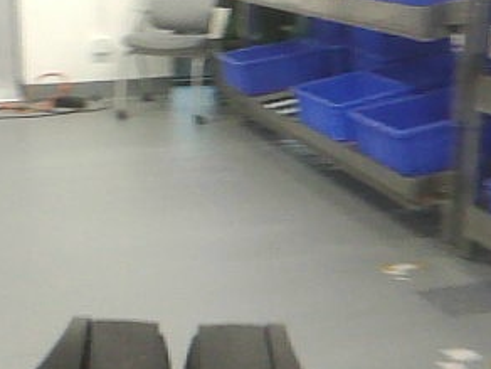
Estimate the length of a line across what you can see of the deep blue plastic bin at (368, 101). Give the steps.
Physical size ≈ 40.3 cm
Edges: (300, 119), (409, 92)
Apparent size = sqrt((409 - 300)^2 + (119 - 92)^2) = 112 px
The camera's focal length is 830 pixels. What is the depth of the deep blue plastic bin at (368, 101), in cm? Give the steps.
Depth = focal length * physical size / apparent size = 830 * 40.3 / 112 = 298.7 cm
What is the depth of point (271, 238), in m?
2.618
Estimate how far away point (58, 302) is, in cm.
220.4
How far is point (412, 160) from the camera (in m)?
2.518
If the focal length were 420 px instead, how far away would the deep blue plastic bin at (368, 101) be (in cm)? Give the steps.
Depth = focal length * physical size / apparent size = 420 * 40.3 / 112 = 151.1 cm
